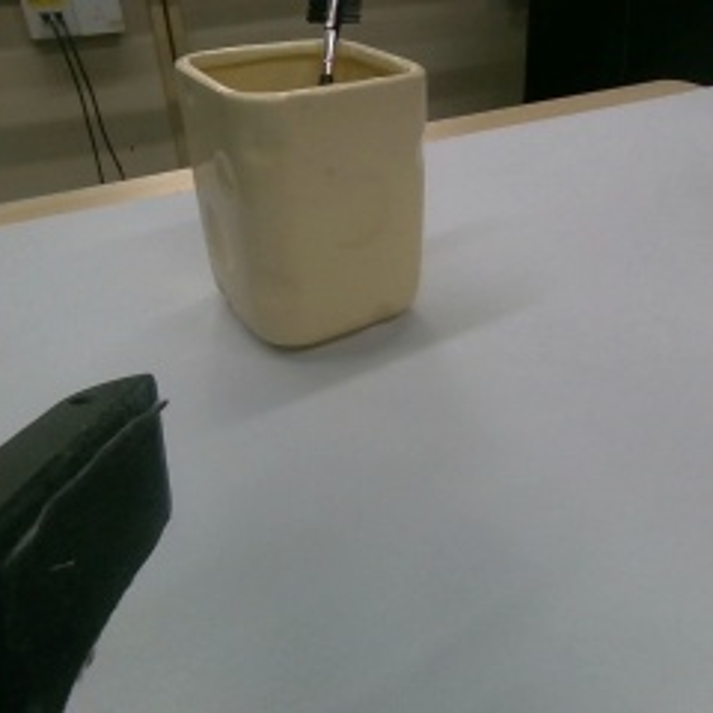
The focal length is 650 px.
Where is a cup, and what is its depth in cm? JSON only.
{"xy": [310, 194], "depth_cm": 23.8}
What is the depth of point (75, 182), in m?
1.37
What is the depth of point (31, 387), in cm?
26.6
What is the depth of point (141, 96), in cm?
136.8
